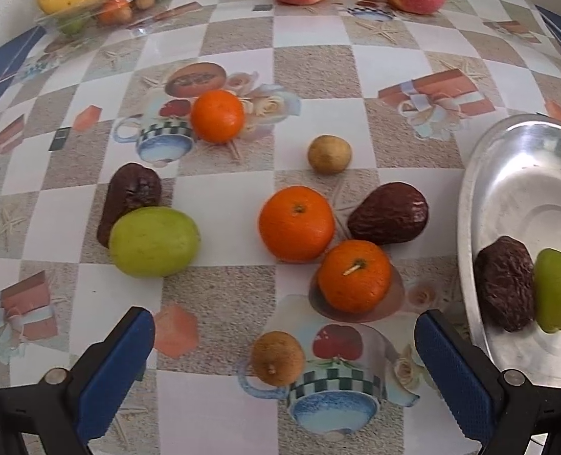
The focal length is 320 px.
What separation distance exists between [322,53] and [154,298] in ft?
0.76

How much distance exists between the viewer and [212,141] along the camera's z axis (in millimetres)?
204

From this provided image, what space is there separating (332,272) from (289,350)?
4.3 centimetres

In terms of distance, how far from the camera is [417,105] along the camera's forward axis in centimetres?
21.6

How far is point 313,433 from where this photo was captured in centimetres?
14.1

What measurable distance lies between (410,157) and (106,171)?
22.6 cm

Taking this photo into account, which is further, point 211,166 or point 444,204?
point 211,166

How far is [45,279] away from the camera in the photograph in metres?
0.18

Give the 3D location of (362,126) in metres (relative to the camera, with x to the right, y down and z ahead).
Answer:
(0.059, -0.072, 0.213)

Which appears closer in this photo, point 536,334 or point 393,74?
point 536,334

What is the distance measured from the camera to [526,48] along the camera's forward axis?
0.809 feet

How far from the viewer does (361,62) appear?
0.768 feet

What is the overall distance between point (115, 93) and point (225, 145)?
13.7 centimetres

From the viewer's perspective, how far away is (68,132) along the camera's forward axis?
23.3cm

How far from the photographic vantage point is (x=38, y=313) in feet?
0.56

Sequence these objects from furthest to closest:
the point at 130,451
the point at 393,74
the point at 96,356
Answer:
the point at 393,74 → the point at 130,451 → the point at 96,356

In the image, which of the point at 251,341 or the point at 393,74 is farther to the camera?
the point at 393,74

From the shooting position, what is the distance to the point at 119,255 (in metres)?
0.15

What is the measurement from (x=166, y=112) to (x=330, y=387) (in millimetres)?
228

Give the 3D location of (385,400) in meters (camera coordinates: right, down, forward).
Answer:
(0.057, 0.095, 0.146)

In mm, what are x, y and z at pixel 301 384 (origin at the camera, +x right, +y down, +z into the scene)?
(11, 84, 152)

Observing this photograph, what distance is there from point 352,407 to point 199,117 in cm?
19.7

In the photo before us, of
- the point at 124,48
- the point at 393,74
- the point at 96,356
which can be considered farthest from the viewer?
the point at 124,48
